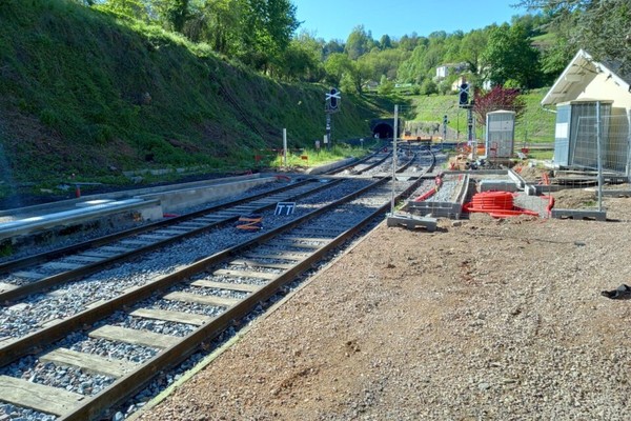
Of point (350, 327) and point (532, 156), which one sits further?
point (532, 156)

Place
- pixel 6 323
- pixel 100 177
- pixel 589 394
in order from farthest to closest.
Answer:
pixel 100 177 > pixel 6 323 > pixel 589 394

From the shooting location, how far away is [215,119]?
27.2 metres

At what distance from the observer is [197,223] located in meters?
10.2

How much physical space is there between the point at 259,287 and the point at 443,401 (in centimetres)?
313

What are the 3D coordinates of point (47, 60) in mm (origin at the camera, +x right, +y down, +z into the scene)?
(-10800, -6047, 18156)

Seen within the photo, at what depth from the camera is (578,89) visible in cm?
1877

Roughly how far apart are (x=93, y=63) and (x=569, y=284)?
70.2 ft

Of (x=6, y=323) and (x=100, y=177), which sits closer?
(x=6, y=323)

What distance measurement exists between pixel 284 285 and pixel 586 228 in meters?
5.88

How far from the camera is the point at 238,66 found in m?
36.9

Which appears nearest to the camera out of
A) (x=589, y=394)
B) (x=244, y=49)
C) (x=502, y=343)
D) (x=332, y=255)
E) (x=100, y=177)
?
(x=589, y=394)

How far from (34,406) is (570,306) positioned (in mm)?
5010

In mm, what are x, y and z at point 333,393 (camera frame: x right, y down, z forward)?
(139, 1377, 3395)

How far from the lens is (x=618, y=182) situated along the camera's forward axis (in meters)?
13.3

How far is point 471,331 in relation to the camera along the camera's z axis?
4.27 metres

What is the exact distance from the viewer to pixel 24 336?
4434 mm

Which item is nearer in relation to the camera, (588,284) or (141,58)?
(588,284)

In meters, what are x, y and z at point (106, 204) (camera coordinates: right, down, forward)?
(-4.68, -0.13, 10.09)

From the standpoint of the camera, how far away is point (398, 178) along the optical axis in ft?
63.4

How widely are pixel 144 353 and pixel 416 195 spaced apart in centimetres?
1138

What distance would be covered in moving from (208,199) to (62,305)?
827 cm

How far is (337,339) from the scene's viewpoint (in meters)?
4.33
